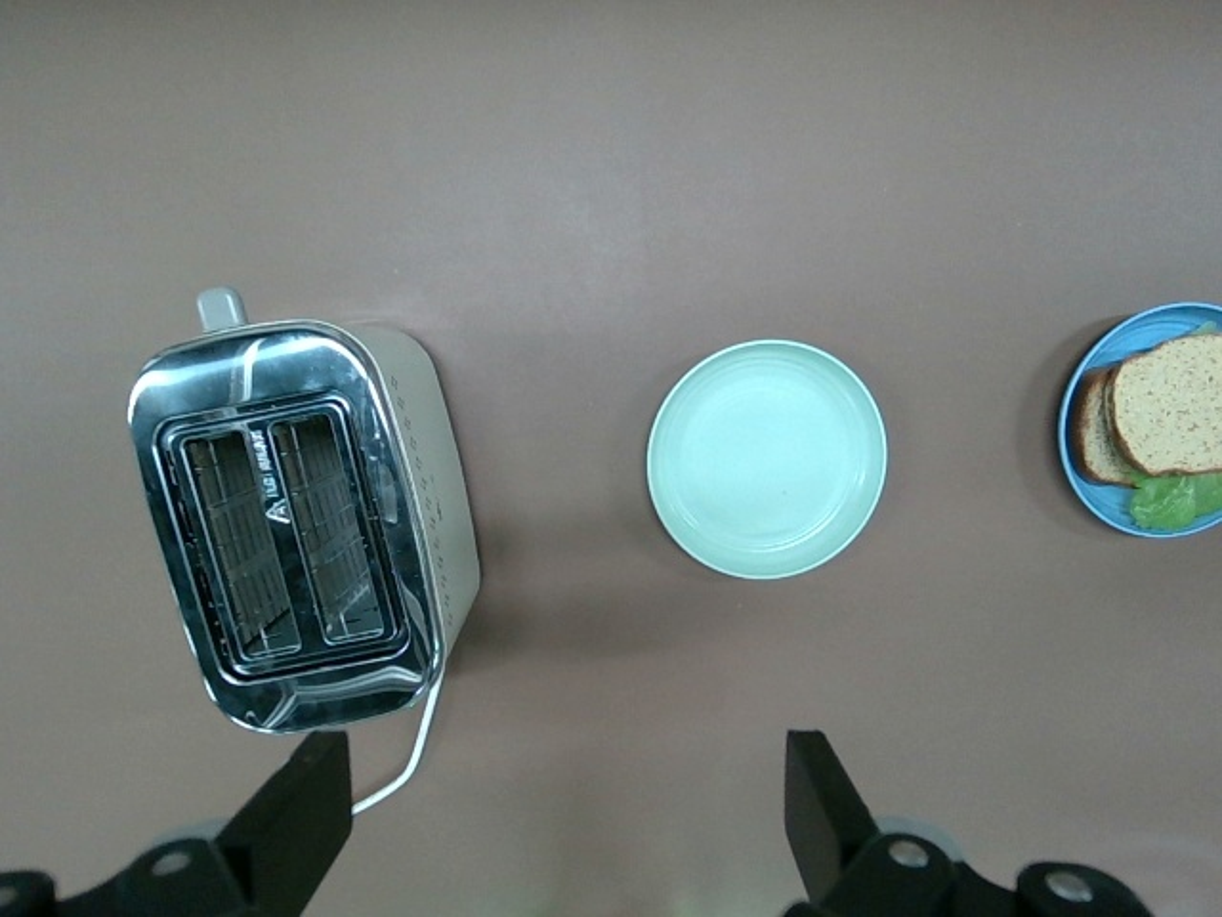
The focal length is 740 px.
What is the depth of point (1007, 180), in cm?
59.6
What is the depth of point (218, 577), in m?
0.438
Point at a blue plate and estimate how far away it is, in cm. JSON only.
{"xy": [1165, 323], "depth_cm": 61.4}
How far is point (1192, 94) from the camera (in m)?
0.591
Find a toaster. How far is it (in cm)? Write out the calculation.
Location: (294, 440)
Edge pixels: (264, 324), (362, 717)
Apparent size = sqrt((362 - 264)^2 + (717 - 324)^2) = 405 px
Physical size ≈ 24.3 cm
Distance from the camera = focal length * physical size / apparent size = 740 * 24.3 / 405 = 44.4 cm
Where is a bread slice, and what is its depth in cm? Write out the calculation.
Location: (1169, 386)
Edge pixels: (1165, 342), (1165, 474)
Apparent size = 474 - 342 = 132 px
Physical size ≈ 10.4 cm
Distance from the camera = focal length * physical size / apparent size = 740 * 10.4 / 132 = 58.3 cm
